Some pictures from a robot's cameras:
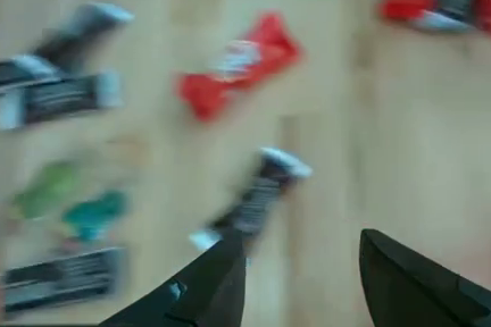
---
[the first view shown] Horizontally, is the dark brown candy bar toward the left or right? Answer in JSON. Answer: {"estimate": "left"}
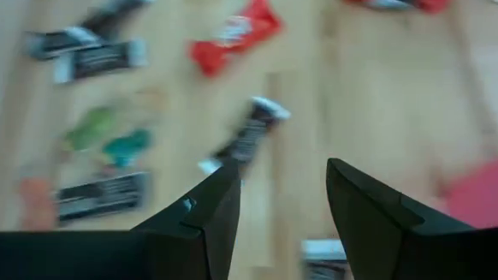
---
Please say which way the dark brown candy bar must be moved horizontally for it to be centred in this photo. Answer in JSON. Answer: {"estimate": "right"}
